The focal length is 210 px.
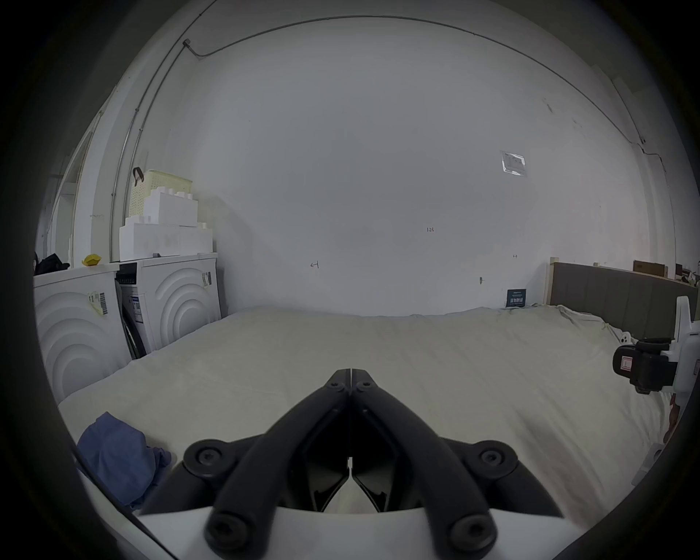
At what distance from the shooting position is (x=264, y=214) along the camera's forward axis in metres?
1.11

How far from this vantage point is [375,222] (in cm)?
107.6

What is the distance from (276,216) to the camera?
1106mm

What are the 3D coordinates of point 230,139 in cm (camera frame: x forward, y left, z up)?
(104.9, 82.3, 97.6)

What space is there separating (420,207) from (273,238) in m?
0.84

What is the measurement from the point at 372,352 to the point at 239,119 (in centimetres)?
165.5

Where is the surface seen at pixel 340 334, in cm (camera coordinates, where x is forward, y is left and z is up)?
(78.8, 4.0, -21.1)

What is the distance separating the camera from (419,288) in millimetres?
1105

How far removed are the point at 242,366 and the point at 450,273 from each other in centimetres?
108.5

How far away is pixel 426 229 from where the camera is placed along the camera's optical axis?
3.488 feet

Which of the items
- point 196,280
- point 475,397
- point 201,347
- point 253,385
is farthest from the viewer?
point 196,280

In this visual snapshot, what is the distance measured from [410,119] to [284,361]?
1403 millimetres

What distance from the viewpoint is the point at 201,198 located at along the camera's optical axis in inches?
44.01

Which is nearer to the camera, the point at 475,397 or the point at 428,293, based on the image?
the point at 475,397

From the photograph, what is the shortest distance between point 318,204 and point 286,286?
1.621ft

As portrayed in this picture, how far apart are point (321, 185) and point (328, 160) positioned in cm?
16.0

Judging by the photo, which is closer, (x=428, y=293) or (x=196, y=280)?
(x=196, y=280)

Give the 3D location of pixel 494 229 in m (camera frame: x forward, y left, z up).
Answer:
(1.031, -0.864, 0.309)

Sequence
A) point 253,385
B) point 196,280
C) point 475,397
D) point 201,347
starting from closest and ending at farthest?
point 475,397
point 253,385
point 201,347
point 196,280

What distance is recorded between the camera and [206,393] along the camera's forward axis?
14.37 inches

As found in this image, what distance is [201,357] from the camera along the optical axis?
1.704 feet

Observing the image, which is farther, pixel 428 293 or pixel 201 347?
pixel 428 293

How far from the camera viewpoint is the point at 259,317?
0.95 metres
